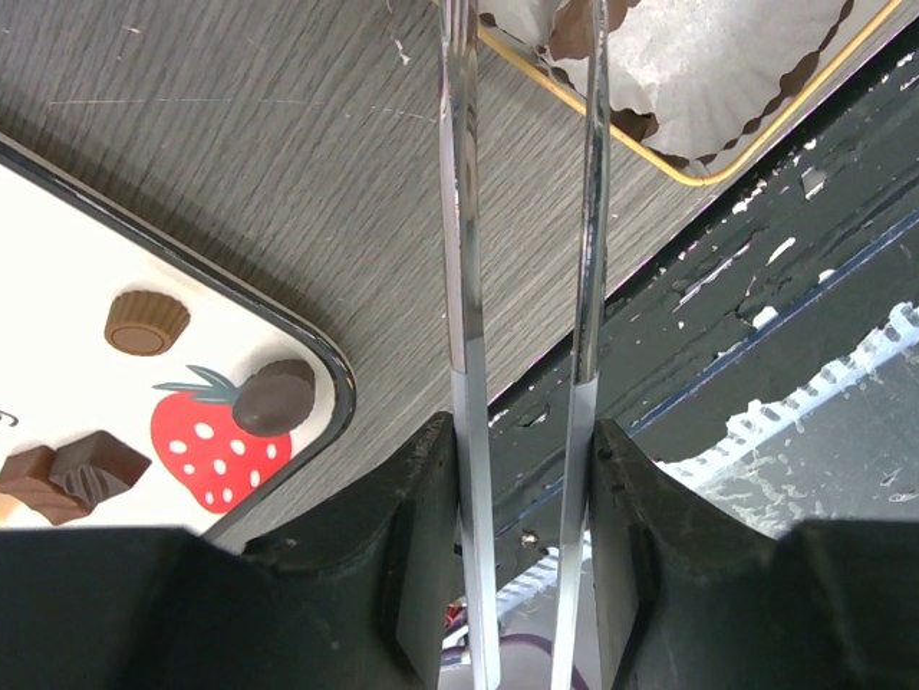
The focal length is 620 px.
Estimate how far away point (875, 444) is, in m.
0.33
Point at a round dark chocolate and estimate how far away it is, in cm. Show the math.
Position in the image: (273, 403)
Edge pixels: (237, 398), (315, 398)
Size in pixels = 315 - 237 = 78 px
True size ≈ 3.0 cm
Depth = focal length × true size / size in pixels = 620 × 3.0 / 78 = 23.8 cm
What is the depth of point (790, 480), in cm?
34.8
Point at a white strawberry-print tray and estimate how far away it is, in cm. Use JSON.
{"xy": [33, 250], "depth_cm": 20.2}
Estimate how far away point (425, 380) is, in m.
0.27
